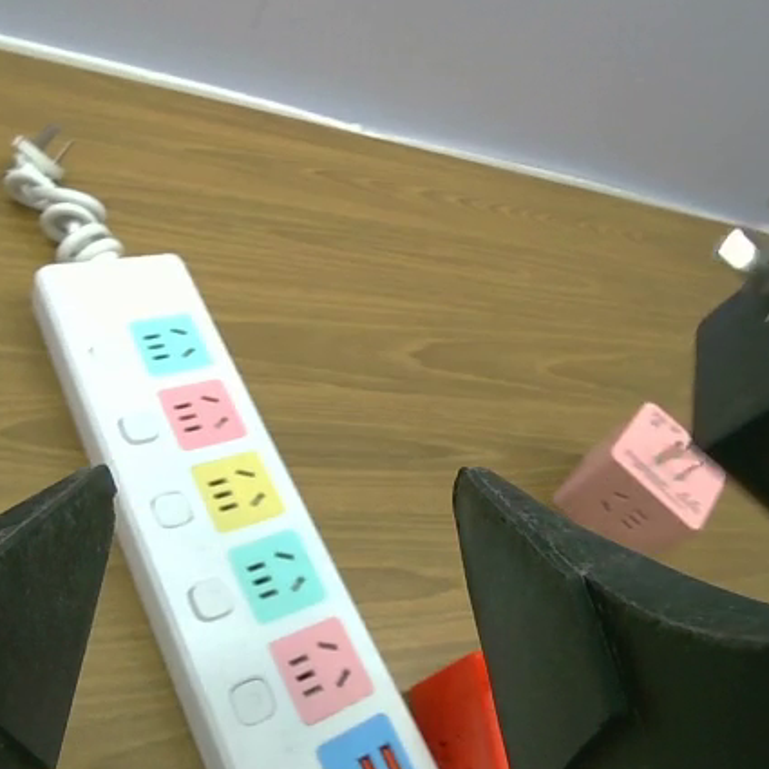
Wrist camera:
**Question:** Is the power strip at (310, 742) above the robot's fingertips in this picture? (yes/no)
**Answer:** No.

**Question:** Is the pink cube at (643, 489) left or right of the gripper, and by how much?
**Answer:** Maybe 18.0 centimetres right.

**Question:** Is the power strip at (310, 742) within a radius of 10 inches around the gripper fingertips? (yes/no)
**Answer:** Yes.

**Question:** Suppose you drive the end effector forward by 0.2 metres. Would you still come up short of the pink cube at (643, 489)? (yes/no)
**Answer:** No.

